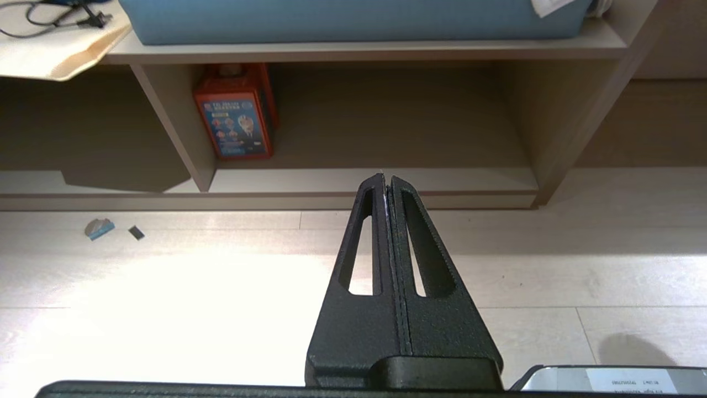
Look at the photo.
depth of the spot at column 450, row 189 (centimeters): 83.3
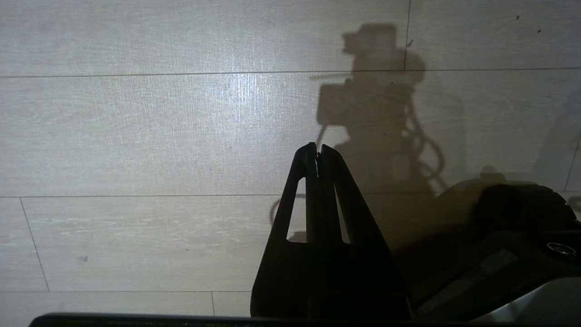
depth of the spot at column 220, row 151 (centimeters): 47.0
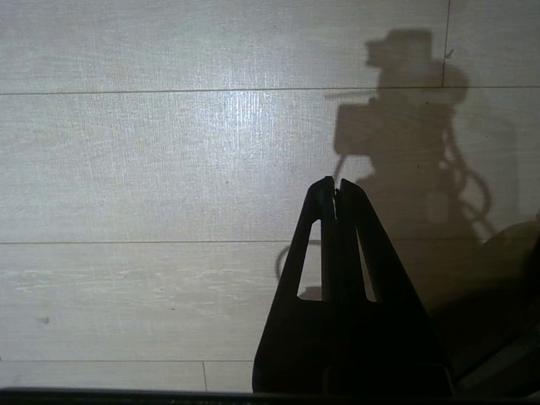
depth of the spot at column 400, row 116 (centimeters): 43.1
